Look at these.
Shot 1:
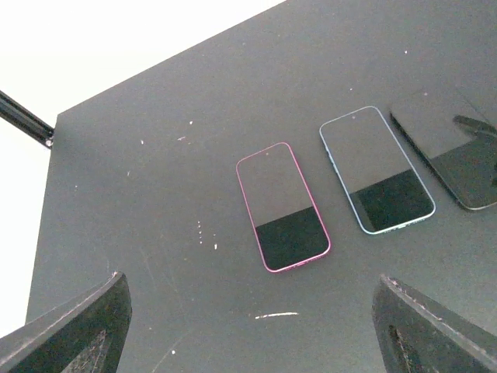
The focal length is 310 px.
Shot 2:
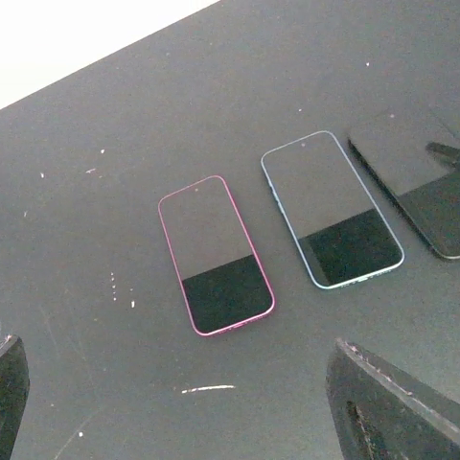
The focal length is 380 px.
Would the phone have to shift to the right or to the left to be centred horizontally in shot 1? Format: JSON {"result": "left"}
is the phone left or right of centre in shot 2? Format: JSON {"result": "right"}
